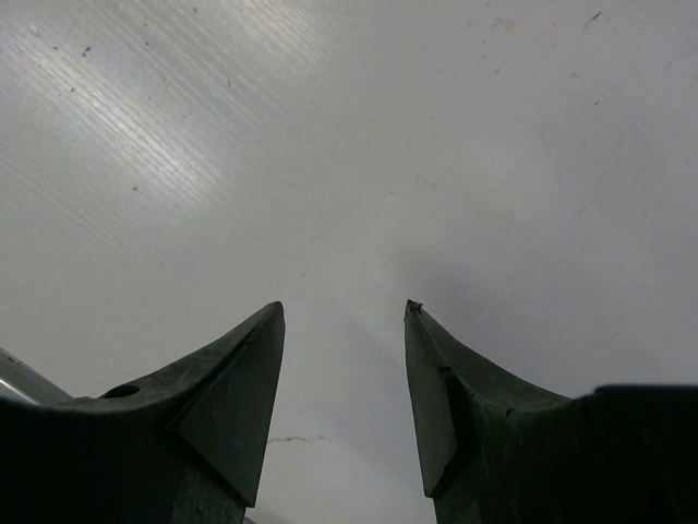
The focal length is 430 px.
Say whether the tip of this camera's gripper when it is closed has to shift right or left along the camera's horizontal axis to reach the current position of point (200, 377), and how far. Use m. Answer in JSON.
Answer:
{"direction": "left", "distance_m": 0.026}

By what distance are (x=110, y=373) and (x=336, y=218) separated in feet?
0.573

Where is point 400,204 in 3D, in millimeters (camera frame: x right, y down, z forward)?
(25, -32, 247)

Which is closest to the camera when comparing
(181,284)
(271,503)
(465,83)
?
(465,83)

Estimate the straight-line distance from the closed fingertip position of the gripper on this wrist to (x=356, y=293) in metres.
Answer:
0.110

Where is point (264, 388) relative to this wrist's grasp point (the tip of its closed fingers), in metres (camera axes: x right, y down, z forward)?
(-0.021, 0.017, -0.030)

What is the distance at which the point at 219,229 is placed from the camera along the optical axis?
0.818ft

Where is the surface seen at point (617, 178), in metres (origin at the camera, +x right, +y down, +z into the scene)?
(0.150, -0.047, 0.245)

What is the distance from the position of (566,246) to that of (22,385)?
1.147 ft

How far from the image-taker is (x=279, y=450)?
284 mm

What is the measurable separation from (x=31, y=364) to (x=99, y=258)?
0.087 m

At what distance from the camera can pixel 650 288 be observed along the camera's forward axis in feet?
0.853

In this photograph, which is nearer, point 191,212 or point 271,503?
point 191,212

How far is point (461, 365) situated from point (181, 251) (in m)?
0.207

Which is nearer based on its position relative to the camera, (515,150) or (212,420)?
(212,420)

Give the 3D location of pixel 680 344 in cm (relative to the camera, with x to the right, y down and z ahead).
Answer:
(20.4, 5.3, 26.9)

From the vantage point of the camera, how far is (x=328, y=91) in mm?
233

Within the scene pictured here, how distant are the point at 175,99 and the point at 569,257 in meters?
0.244

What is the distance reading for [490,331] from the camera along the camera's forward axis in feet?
0.872

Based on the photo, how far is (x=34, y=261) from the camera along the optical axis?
0.253m

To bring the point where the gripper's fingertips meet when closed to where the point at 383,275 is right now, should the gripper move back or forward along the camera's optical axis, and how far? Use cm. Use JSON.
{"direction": "forward", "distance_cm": 10.8}

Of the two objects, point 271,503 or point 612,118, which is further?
point 271,503

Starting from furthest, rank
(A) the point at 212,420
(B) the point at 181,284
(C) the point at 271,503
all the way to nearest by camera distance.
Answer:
(C) the point at 271,503, (B) the point at 181,284, (A) the point at 212,420

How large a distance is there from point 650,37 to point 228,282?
271 millimetres

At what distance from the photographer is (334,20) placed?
22.5 centimetres

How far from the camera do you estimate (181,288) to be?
0.257 metres

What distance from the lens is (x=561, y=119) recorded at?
237 millimetres
